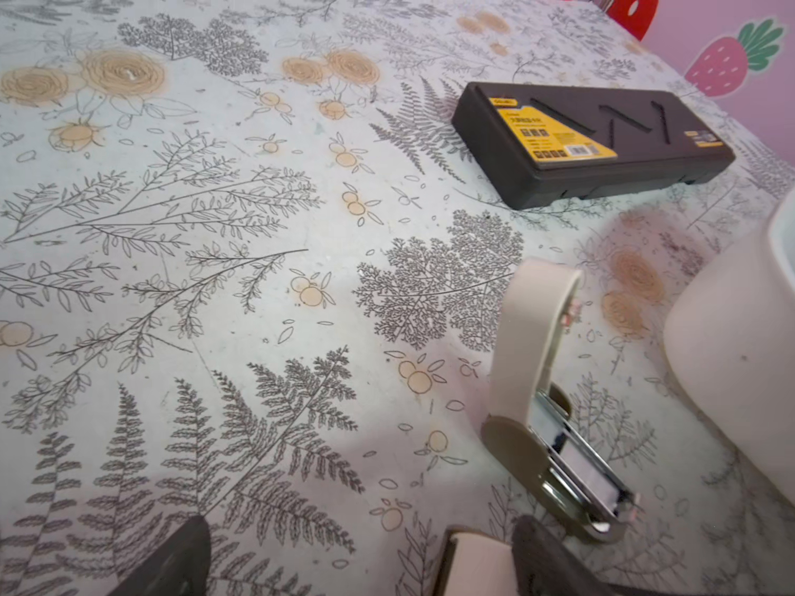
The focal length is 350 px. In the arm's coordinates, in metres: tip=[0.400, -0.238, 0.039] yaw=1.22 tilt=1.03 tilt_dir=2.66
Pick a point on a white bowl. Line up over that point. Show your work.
White bowl: at (750, 351)
Where the gripper would land: (342, 543)
Gap right in the image ≈ 0.173 m
Gap up in the image ≈ 0.068 m
Image right, in the arm's axes = (cos(yaw), sin(yaw)) = (cos(1.22), sin(1.22)) = (0.344, 0.939)
Image up, in the arm's axes = (-sin(yaw), cos(yaw)) = (-0.939, 0.344)
Move = gap right * image right + gap up * image up = 0.173 * (0.344, 0.939) + 0.068 * (-0.939, 0.344) = (-0.004, 0.186) m
New position = tip + move = (0.400, -0.238) + (-0.004, 0.186) = (0.396, -0.052) m
Distance to move = sqrt((-0.004)^2 + 0.186^2) = 0.186 m
Lined up already (within 0.02 m)? 0.186 >= 0.02, so no
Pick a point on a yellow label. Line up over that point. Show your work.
Yellow label: at (591, 143)
Where the gripper would land: (342, 543)
Gap right in the image ≈ 0.161 m
Gap up in the image ≈ 0.222 m
Image right, in the arm's axes = (cos(yaw), sin(yaw)) = (cos(1.22), sin(1.22)) = (0.344, 0.939)
Image up, in the arm's axes = (-sin(yaw), cos(yaw)) = (-0.939, 0.344)
Move = gap right * image right + gap up * image up = 0.161 * (0.344, 0.939) + 0.222 * (-0.939, 0.344) = (-0.153, 0.228) m
New position = tip + move = (0.400, -0.238) + (-0.153, 0.228) = (0.247, -0.010) m
Distance to move = sqrt((-0.153)^2 + 0.228^2) = 0.275 m
Lined up already (within 0.02 m)? 0.275 >= 0.02, so no
